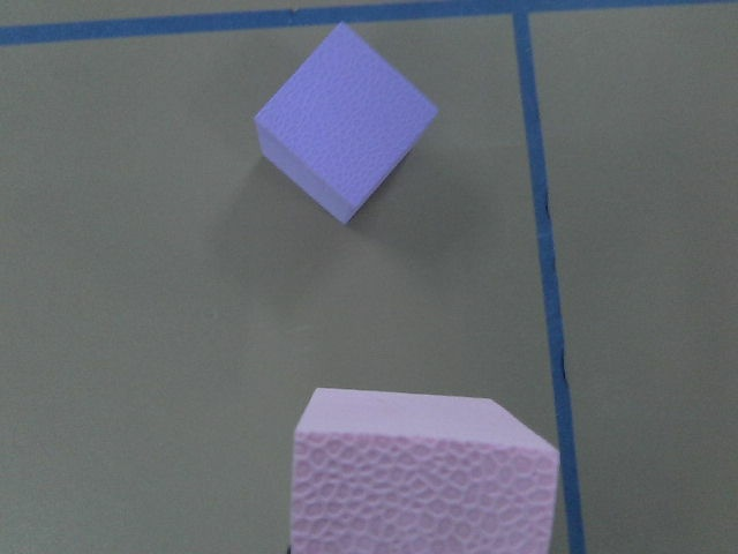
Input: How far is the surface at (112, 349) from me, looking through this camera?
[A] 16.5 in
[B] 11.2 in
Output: [B]
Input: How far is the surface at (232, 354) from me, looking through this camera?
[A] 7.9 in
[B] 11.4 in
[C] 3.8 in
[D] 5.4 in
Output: [B]
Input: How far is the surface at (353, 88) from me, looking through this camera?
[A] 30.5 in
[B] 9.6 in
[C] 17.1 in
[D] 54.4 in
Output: [B]
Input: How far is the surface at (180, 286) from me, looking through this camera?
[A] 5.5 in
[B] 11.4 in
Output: [B]
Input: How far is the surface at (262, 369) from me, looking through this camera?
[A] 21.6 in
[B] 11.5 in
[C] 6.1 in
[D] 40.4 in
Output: [B]
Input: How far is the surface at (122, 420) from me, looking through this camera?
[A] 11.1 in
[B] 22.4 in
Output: [A]
